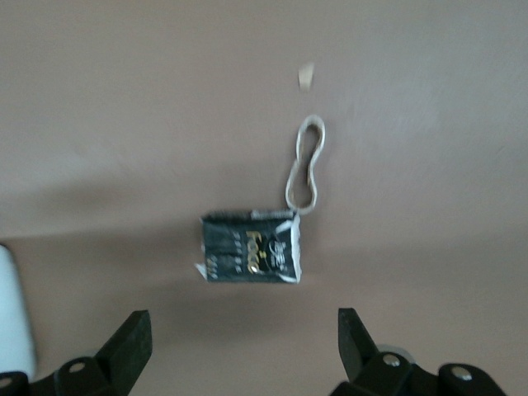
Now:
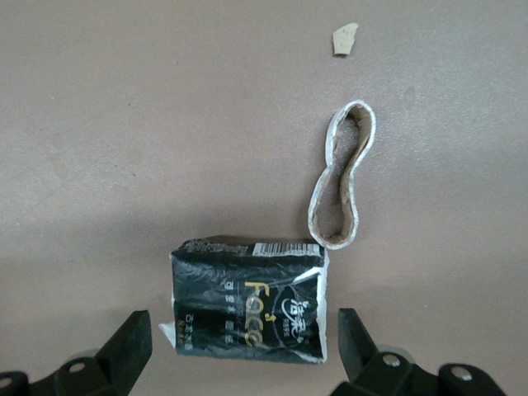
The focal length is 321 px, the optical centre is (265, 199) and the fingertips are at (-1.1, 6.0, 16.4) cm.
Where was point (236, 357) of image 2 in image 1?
[243, 280]
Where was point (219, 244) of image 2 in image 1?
[230, 212]
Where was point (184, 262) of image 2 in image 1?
[210, 224]
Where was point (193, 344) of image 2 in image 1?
[217, 274]
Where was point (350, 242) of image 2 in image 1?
[312, 208]
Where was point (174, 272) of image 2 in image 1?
[204, 230]
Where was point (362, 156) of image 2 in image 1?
[317, 152]
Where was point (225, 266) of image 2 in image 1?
[234, 224]
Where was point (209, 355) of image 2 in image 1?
[227, 280]
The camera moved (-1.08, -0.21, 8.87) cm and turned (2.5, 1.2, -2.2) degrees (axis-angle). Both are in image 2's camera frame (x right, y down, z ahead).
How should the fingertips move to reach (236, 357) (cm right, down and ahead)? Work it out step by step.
Match in image 1: (243, 280)
Lens distortion: small
Corrected for the turn = (243, 280) rotated by (-2.5, -1.2, 2.2) degrees = (233, 294)
Parallax in y = 294 − 357 = -63 px
Pixels from centre = 294 − 199 = 95 px
Depth = (focal length × move down − pixels from centre × move ahead) ÷ parallax = (321 × (-0.21) − 95 × 8.87) ÷ (-63) = (-67.41 − 842.65) ÷ (-63) = -910.06 ÷ (-63) = 14.4 cm
Right of the camera = (x − centre x) × depth ÷ focal length = (236 − 265) × 14.4 ÷ 321 = -1.3 cm
Down from the camera = (y − centre y) × depth ÷ focal length = (357 − 199) × 14.4 ÷ 321 = 7.1 cm
From the fingertips = (right, down, depth) − fingertips = (-1.3, 7.1, 14.4) − (-1.1, 6.0, 16.4) = (-0.2, 1.1, -2.0) cm
Between the fingers? yes
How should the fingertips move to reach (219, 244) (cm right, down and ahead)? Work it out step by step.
Match in image 1: (230, 212)
Lens distortion: small
Corrected for the turn = (230, 212) rotated by (-2.5, -1.2, 2.2) degrees = (222, 225)
Parallax in y = 225 − 244 = -19 px
Pixels from centre = 225 − 199 = 26 px
Depth = (focal length × move down − pixels from centre × move ahead) ÷ parallax = (321 × (-0.21) − 26 × 8.87) ÷ (-19) = (-67.41 − 230.62) ÷ (-19) = -298.03 ÷ (-19) = 15.7 cm
Right of the camera = (x − centre x) × depth ÷ focal length = (219 − 265) × 15.7 ÷ 321 = -2.2 cm
Down from the camera = (y − centre y) × depth ÷ focal length = (244 − 199) × 15.7 ÷ 321 = 2.2 cm
From the fingertips = (right, down, depth) − fingertips = (-2.2, 2.2, 15.7) − (-1.1, 6.0, 16.4) = (-1.1, -3.8, -0.7) cm
Between the fingers? no
